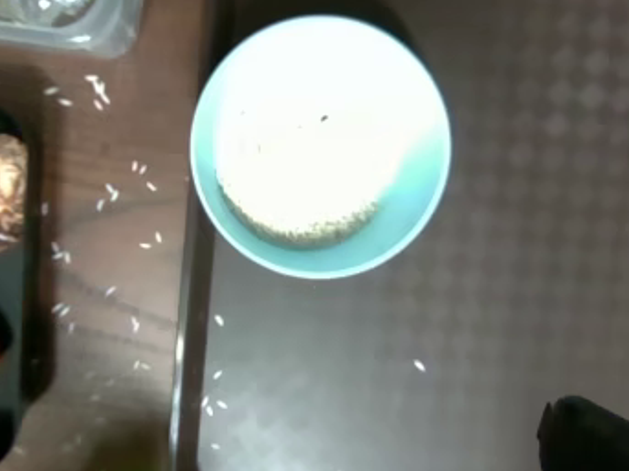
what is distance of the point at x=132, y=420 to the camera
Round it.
It's 0.33 m away.
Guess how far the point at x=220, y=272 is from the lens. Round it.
Looks like 0.32 m.
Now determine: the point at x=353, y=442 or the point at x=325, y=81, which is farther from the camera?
My answer is the point at x=353, y=442.
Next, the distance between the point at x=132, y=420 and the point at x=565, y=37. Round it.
0.32 m or so.
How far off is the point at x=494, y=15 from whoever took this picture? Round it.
About 0.32 m.
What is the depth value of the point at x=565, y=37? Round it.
0.33 m or so.
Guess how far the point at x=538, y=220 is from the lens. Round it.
0.34 m.
